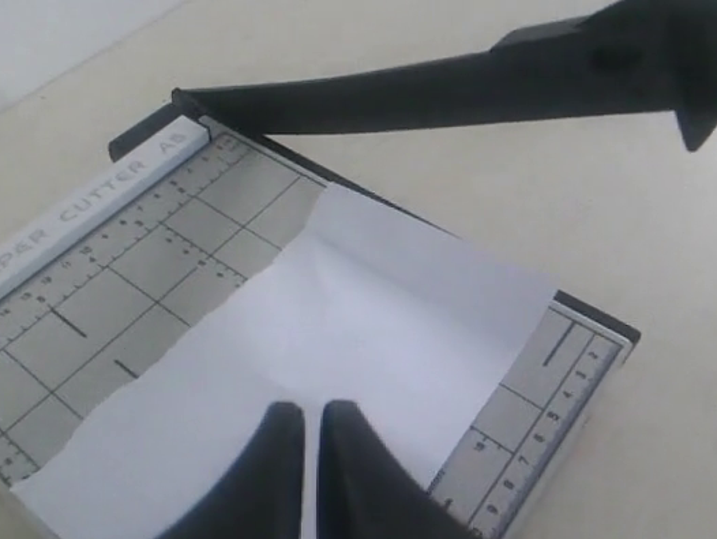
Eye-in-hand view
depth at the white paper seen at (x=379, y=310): 25 centimeters
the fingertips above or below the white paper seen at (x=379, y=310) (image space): below
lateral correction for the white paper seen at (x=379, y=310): right 3 centimeters
